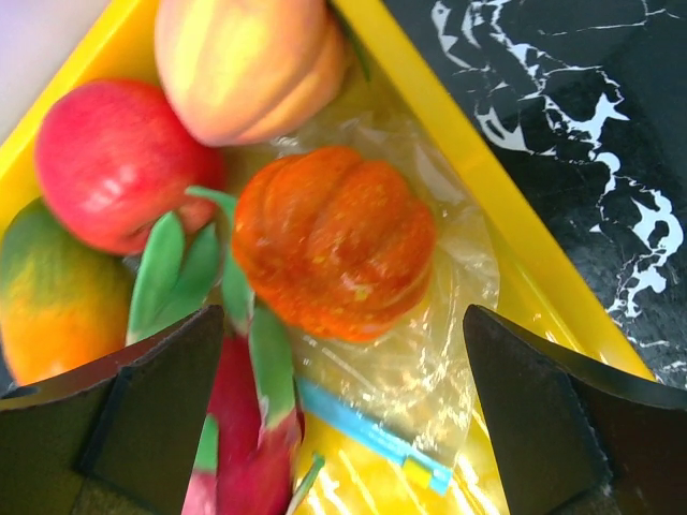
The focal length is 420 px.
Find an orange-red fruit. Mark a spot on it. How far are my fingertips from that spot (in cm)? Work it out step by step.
Where the fingertips would meet: pixel (342, 316), depth ≈ 14.9 cm
Orange-red fruit: pixel (335, 238), depth ≈ 13.8 cm
Ahead = object depth - fingertip depth = 13.8 - 14.9 = -1.1 cm
Right of the fingertips ≈ -0.2 cm
Down from the fingertips ≈ -2.7 cm
Distance = √(ahead² + right² + down²) = √((-1.1)² + (-0.2)² + (-2.7)²) = 2.9 cm
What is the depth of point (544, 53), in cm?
17.8
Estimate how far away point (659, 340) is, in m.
0.18
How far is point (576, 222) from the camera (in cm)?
18.1
